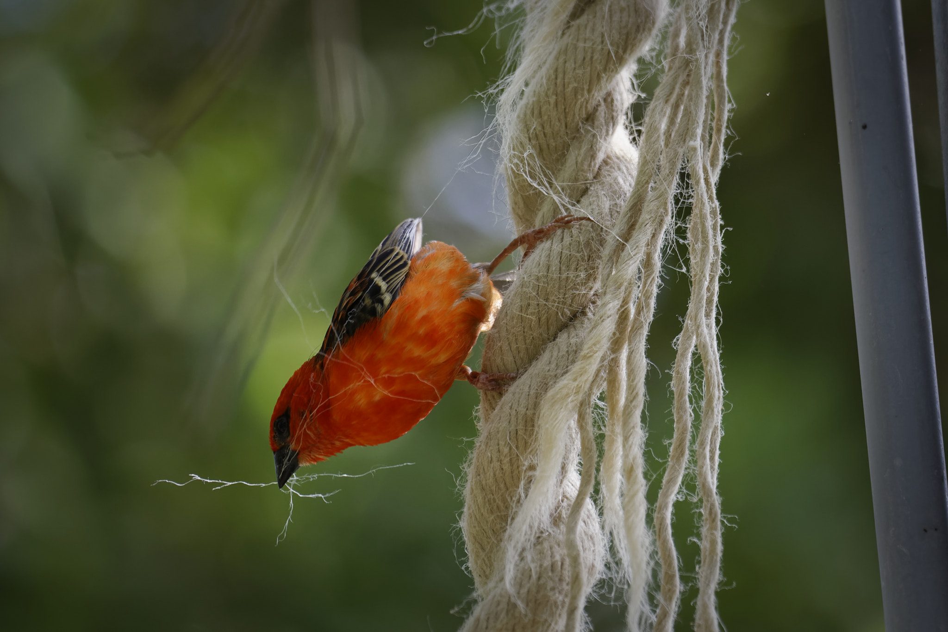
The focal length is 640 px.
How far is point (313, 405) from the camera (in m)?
0.160
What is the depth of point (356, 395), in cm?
15.3
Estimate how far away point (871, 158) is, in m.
0.109
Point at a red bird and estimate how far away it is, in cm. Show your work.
Position in the image: (392, 349)
Edge pixels: (276, 465), (566, 215)
Size in pixels = √((566 - 276)² + (465 - 215)²) = 383 px
Physical size ≈ 9.8 cm
Distance = focal length · physical size / size in pixels = 640 · 9.8 / 383 = 16.4 cm
